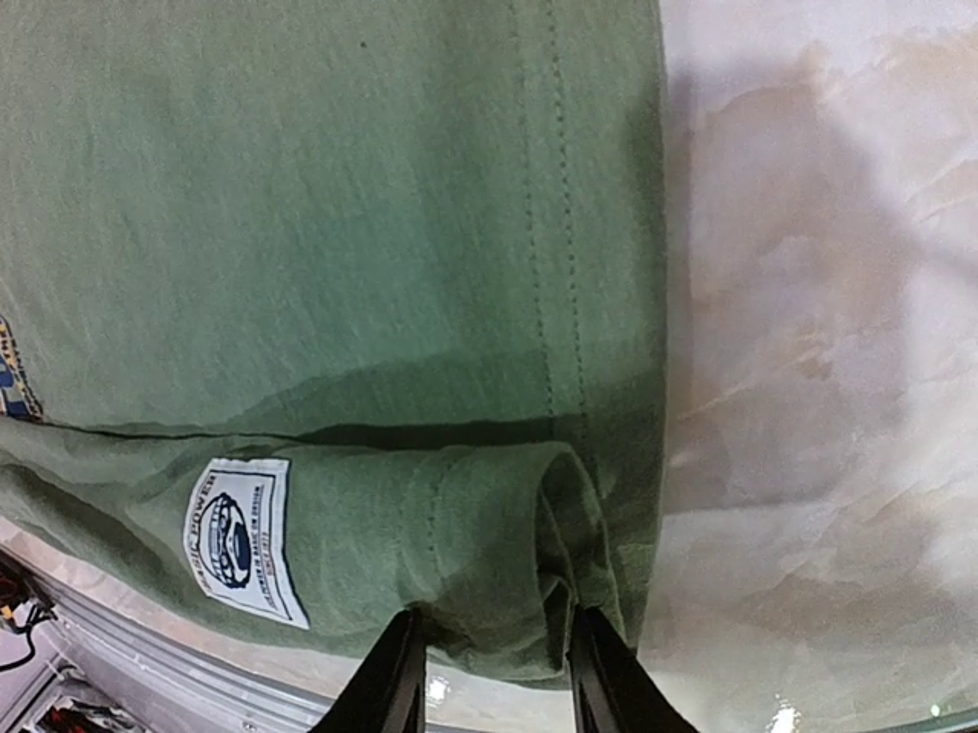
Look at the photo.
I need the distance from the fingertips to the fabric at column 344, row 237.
0.083m
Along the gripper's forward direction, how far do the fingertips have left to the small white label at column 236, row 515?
0.018m
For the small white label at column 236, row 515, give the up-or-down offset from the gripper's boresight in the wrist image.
0.013m up
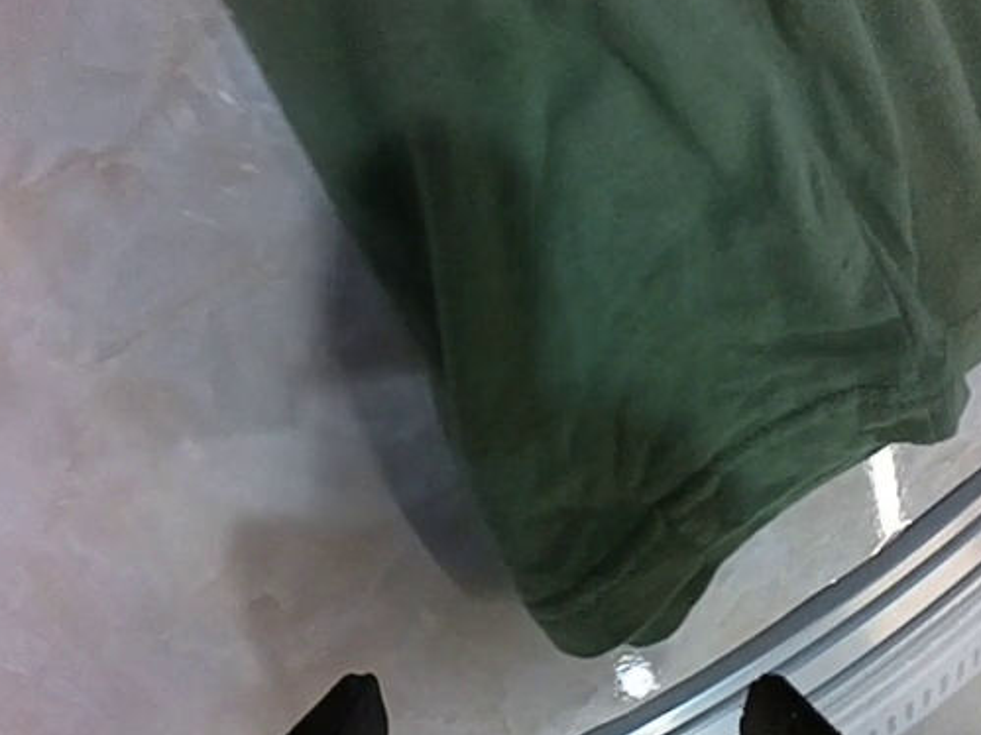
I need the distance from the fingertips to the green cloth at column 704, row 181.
0.108m
